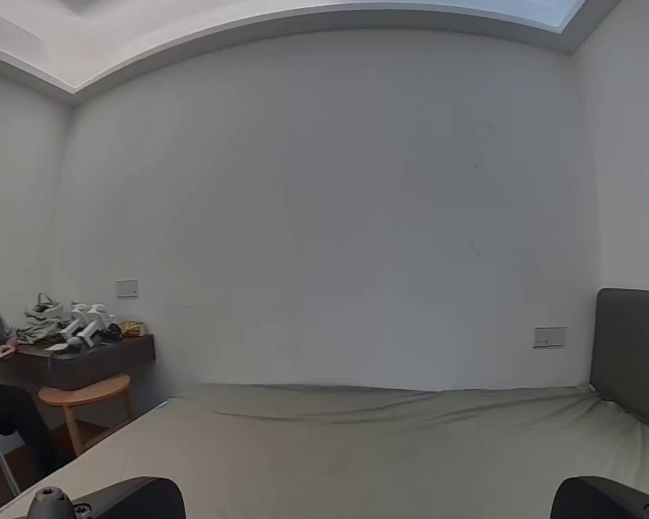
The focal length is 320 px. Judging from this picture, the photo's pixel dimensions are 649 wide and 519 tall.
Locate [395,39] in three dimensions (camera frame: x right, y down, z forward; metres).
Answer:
(0.313, -1.167, 1.439)

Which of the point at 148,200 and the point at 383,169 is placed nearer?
the point at 383,169

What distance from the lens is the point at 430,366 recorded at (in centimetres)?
130.4

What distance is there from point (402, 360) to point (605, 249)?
3.686 ft

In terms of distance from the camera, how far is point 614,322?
99.0 centimetres

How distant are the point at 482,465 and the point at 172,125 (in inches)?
81.79

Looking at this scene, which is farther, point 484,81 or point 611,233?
point 484,81

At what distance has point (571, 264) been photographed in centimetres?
120.4

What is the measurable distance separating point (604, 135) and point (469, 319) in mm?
1154

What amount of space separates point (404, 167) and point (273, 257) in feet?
2.303

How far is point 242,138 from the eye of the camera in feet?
5.087

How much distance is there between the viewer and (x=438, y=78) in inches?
54.39

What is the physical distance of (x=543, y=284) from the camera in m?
1.226

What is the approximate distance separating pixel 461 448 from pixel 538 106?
157.7 cm

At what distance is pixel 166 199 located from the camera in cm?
161.1

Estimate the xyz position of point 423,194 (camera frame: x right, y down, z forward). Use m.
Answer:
(0.421, -0.293, 1.361)

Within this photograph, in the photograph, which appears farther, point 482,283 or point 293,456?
point 482,283

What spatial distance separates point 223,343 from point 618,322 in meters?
1.814

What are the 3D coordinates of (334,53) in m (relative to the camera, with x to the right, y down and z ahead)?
(0.014, -1.077, 1.496)

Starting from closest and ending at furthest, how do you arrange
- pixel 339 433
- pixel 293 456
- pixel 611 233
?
pixel 293 456 < pixel 339 433 < pixel 611 233

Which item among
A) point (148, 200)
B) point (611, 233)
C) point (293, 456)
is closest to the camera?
point (293, 456)

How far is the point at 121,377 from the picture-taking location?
1.239 m

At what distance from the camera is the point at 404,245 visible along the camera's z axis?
4.469 feet
